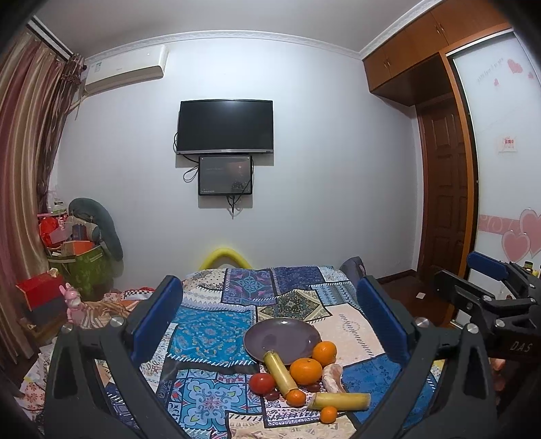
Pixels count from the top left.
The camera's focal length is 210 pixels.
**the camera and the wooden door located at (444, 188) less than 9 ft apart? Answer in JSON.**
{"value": true}

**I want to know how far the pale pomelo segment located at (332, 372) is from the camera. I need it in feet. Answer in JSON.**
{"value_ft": 1.1}

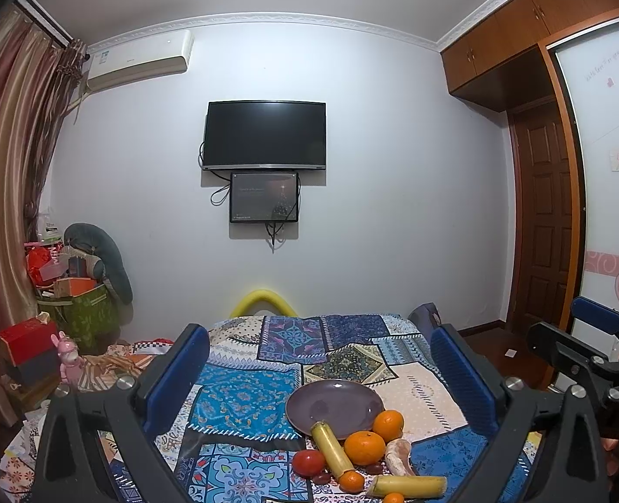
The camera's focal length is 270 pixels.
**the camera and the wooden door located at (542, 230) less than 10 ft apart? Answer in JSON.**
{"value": true}

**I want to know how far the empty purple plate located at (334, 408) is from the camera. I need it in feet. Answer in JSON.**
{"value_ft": 1.6}

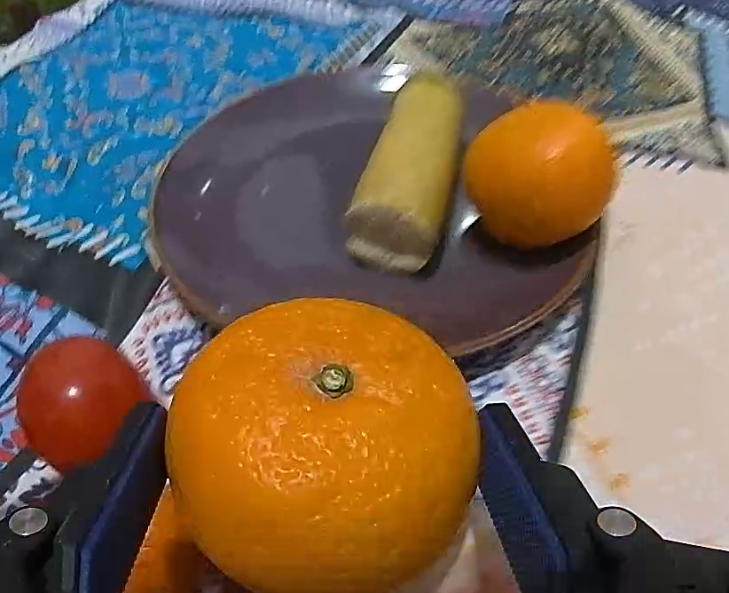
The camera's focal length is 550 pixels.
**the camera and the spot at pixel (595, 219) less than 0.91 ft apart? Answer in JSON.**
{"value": true}

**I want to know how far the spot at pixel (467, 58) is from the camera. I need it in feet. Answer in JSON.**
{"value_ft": 1.1}

